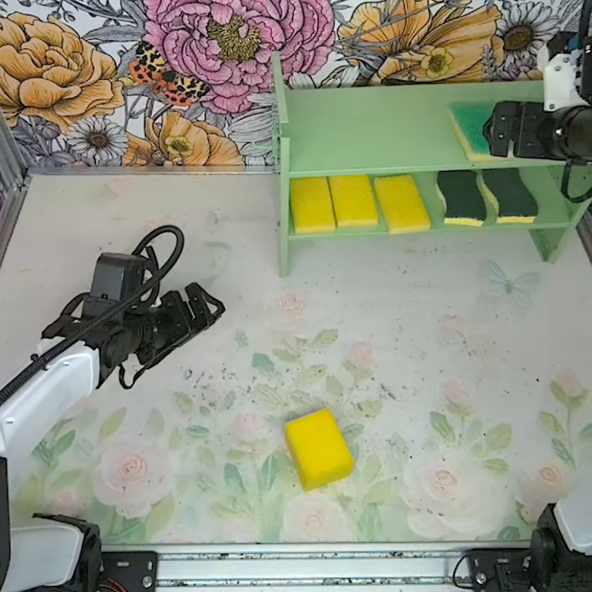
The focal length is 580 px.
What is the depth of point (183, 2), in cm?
100.5
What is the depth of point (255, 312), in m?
1.024
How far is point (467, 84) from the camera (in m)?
1.121
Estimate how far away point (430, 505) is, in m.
0.815
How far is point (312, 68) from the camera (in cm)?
110.1
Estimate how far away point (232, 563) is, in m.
0.789
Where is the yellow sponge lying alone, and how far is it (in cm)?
(322, 455), 82.3 cm
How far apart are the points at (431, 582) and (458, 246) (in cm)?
57.4
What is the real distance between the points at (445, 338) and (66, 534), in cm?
65.3
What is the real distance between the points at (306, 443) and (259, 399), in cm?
12.0
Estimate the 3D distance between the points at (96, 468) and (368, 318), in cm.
49.5
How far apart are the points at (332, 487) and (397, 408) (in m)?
0.160
